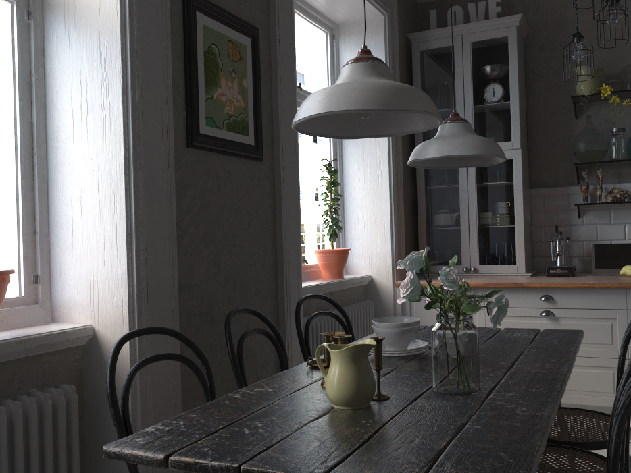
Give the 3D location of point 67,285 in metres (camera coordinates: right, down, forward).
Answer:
(-0.87, 0.17, 2.17)

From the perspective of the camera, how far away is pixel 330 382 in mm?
1572

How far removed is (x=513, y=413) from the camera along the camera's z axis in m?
1.45

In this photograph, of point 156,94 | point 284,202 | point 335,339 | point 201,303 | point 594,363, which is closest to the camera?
point 335,339

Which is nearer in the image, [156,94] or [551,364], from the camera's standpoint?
[551,364]

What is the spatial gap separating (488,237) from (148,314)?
2964mm

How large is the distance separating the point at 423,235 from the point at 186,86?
270cm

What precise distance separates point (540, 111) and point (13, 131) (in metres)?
3.74

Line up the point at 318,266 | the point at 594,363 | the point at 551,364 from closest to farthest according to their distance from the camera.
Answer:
the point at 551,364 → the point at 594,363 → the point at 318,266

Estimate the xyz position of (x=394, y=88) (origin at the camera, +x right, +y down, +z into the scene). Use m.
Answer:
(0.18, -0.34, 1.35)

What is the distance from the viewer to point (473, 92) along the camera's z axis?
4416 mm

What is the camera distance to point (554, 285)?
368 cm

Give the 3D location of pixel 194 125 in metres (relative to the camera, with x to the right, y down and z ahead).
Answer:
(-0.46, -0.43, 2.34)

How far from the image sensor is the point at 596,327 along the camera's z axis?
3.62 m

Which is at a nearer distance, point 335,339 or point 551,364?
point 335,339

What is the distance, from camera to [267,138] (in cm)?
284

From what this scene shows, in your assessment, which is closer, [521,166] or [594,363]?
[594,363]

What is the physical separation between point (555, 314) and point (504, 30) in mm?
2093

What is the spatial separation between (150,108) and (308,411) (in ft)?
3.94

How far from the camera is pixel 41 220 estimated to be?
219 cm

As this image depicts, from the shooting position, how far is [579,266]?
4.40 m

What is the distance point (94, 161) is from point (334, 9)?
259 cm

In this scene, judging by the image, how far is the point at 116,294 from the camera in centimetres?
206
